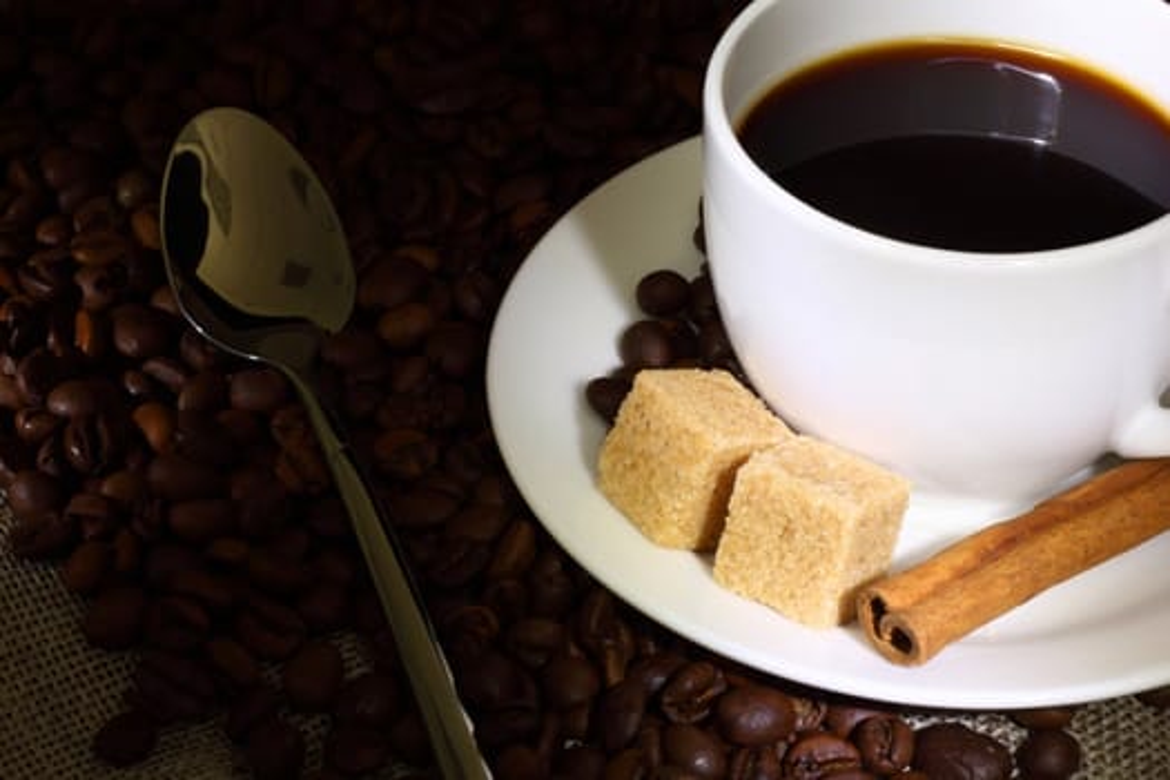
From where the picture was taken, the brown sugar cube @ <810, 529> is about 0.314m away.
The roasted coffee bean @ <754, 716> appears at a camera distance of 0.326m.
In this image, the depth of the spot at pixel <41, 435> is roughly 0.365m.
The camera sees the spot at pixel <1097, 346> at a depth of 0.304m.
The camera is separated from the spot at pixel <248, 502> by 0.352m.
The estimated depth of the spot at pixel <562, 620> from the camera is 0.344m.
